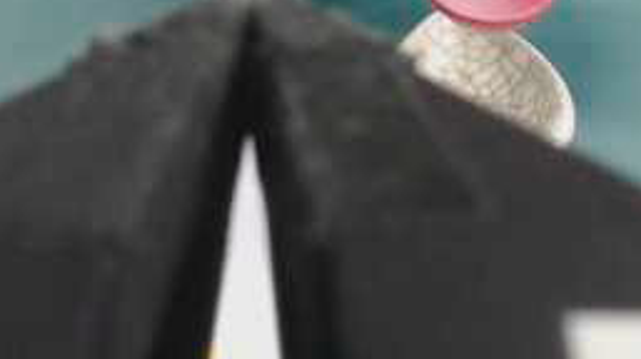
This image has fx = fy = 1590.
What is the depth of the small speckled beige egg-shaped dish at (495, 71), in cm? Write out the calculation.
True size ≈ 6.0 cm
Edges: (417, 26), (574, 107)
Size in pixels = √((574 - 417)² + (107 - 26)²) = 177 px
Distance = focal length · true size / size in pixels = 1590 · 6.0 / 177 = 53.9 cm
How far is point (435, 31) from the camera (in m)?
0.521
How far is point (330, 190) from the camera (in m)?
0.072
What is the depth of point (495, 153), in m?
0.076
